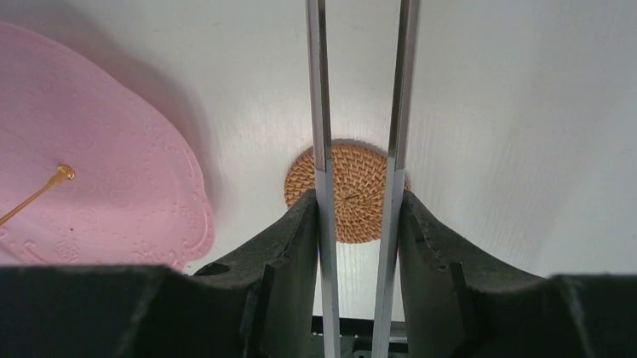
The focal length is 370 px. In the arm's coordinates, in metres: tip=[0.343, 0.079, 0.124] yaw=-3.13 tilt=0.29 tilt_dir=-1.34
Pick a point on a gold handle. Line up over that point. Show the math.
Gold handle: pixel (66, 174)
Spot straight below the gripper: (372, 81)
Gap right in the image ~ -0.250 m
Gap up in the image ~ -0.086 m
Image right, in the arm's axes = (cos(yaw), sin(yaw)) = (cos(-3.13), sin(-3.13)) = (-1.000, -0.012)
Image up, in the arm's axes = (-sin(yaw), cos(yaw)) = (0.012, -1.000)
Move = gap right * image right + gap up * image up = -0.250 * (-1.000, -0.012) + (-0.086) * (0.012, -1.000) = (0.249, 0.089) m
Goal = tip + move = (0.343, 0.079) + (0.249, 0.089) = (0.592, 0.168) m
Distance to move = sqrt(0.249**2 + 0.089**2) = 0.264 m
Lined up to begin with (within 0.02 m)? 0.264 >= 0.02, so no
